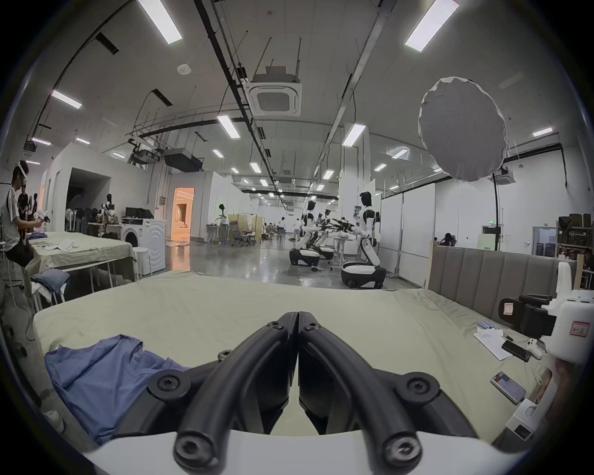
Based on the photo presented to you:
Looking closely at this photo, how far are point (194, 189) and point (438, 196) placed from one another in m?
11.80

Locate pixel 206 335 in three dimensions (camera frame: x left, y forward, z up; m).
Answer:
(0.295, 0.471, -0.316)

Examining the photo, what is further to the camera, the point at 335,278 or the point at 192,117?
the point at 192,117

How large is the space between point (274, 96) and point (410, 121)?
5.35 metres

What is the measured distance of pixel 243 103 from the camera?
3.33 meters

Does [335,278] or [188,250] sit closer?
[335,278]

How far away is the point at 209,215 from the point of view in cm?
693.6

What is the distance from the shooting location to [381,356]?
1.389 feet

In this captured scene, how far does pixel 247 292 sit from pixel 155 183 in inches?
311.83

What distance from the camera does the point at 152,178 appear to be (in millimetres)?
5627

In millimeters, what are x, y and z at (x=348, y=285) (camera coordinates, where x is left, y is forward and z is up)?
(-821, 2694, -760)

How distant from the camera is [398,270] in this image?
3.27 m

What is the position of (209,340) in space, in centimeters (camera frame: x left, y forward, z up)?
(27.4, 44.6, -31.9)

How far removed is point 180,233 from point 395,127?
33.612ft

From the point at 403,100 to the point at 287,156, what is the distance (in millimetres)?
6195

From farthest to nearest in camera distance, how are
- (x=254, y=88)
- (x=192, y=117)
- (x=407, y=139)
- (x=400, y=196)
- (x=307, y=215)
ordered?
(x=407, y=139) > (x=192, y=117) > (x=307, y=215) > (x=400, y=196) > (x=254, y=88)

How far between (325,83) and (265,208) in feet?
19.43

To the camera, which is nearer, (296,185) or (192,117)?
(192,117)

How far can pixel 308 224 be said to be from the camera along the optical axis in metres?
4.11

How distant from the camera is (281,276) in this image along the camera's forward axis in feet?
10.74

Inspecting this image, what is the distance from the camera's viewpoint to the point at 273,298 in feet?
2.91

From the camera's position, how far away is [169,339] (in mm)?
390

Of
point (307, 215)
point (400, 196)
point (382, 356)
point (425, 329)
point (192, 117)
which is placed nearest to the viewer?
point (382, 356)
